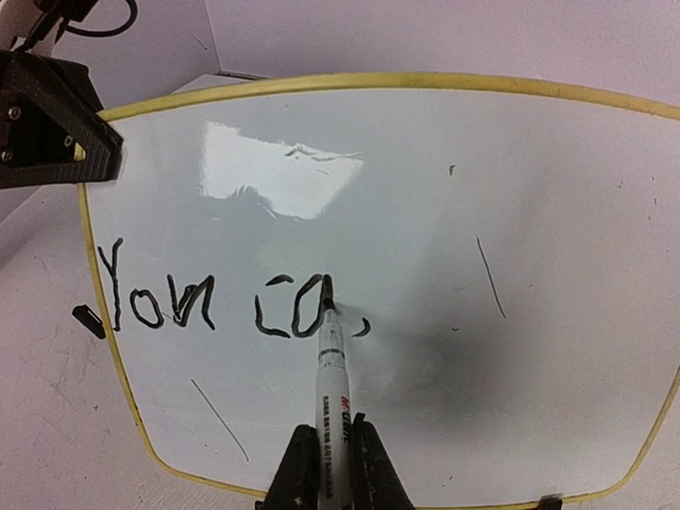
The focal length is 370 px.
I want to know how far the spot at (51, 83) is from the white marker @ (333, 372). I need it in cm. Around 16.8 centimeters
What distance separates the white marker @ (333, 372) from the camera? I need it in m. Around 0.107 meters
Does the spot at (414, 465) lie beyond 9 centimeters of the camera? Yes
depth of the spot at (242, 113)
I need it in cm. Around 11.5 centimeters
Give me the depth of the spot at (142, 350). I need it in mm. Around 152 millimeters
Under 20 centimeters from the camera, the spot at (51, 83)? Yes
